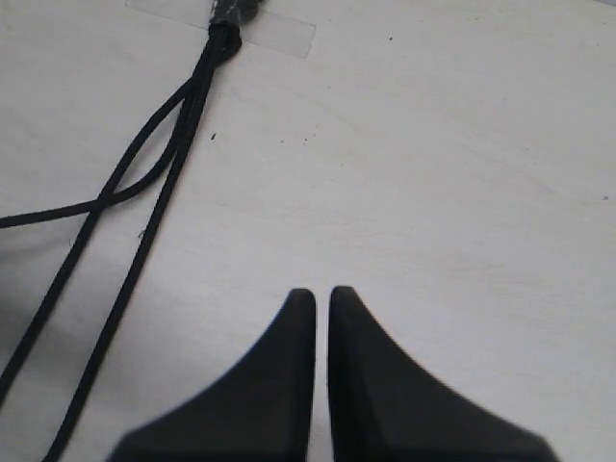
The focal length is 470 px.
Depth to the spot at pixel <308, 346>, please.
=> 88 millimetres
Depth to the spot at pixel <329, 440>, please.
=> 258 millimetres
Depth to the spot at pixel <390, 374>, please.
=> 76 millimetres
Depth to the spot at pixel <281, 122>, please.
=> 325 millimetres
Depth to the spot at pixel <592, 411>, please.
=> 266 millimetres
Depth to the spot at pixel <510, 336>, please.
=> 279 millimetres
